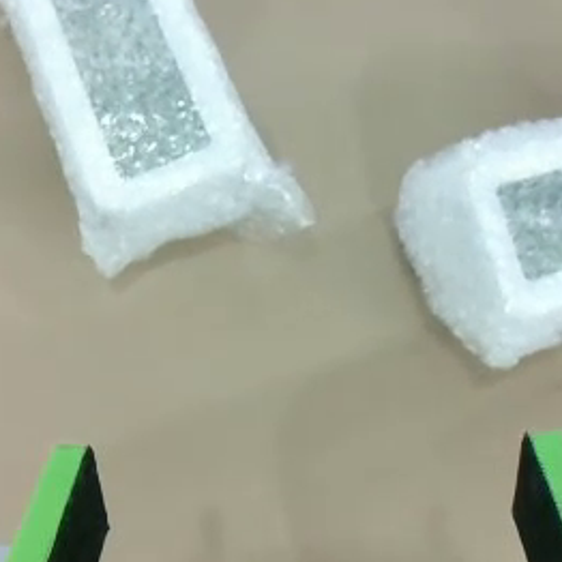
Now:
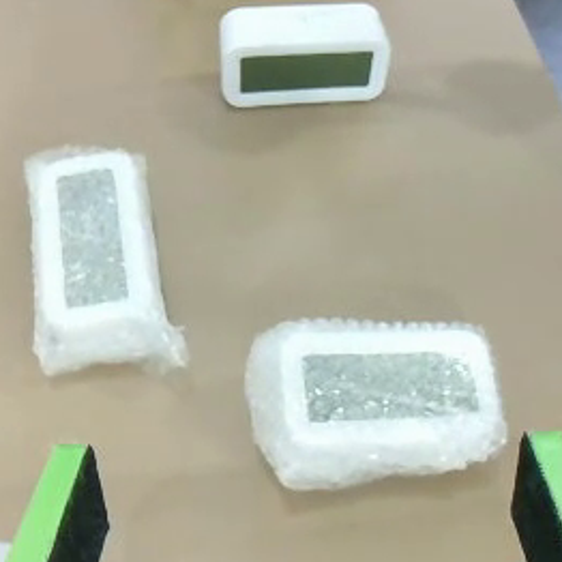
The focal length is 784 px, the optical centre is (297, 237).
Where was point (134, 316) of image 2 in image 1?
[226, 169]
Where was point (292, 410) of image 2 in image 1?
[502, 267]
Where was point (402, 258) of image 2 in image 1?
[530, 13]
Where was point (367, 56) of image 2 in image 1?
out of view
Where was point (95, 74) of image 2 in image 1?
out of view
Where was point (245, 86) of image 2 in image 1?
out of view
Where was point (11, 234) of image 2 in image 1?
out of view
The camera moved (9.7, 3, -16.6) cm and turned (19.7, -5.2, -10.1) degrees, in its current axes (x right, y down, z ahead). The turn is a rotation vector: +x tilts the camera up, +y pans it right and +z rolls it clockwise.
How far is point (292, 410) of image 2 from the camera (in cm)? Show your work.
Match in image 1: (502, 267)
Lens distortion: small
Without the rotation = (502, 267) rotated by (-19.7, 5.2, 10.1) degrees = (567, 604)
Parallax in x = 567 - 292 = 275 px
Pixels from centre = 567 - 297 = 270 px
Depth = (focal length * move right - pixels from centre * move ahead) / parallax = (784 * 9.7 - 270 * (-16.6)) / 275 = (7604.8 - (-4482)) / 275 = 12086.8 / 275 = 44.0 cm
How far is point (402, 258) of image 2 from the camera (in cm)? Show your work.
Match in image 1: (530, 13)
Lens distortion: too large to triangulate
Estimated depth ≈ 57.7 cm
